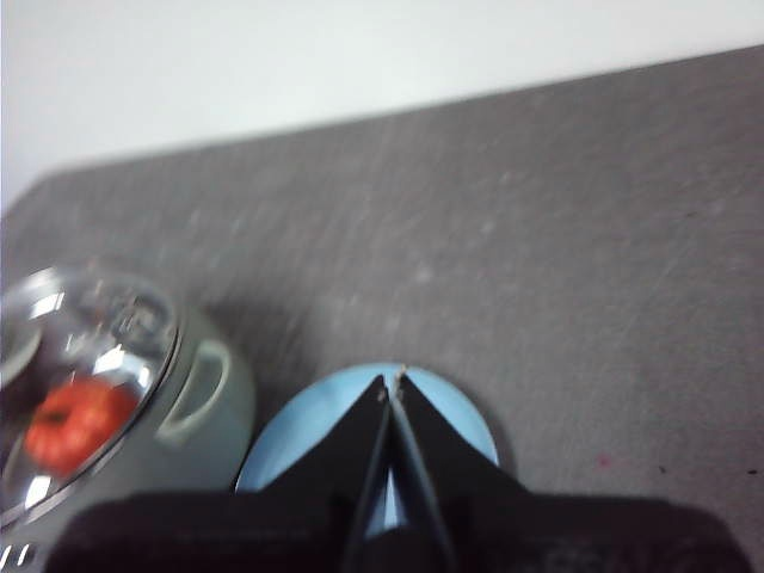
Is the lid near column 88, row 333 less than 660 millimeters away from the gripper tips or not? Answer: Yes
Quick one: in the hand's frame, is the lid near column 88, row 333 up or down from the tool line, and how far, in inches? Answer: 5.6 inches down
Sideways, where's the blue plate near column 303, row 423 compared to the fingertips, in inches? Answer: 2.9 inches to the left
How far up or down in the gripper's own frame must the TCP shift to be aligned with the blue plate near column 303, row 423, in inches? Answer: 7.8 inches down
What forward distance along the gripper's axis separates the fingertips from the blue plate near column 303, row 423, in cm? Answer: 26.2 centimeters
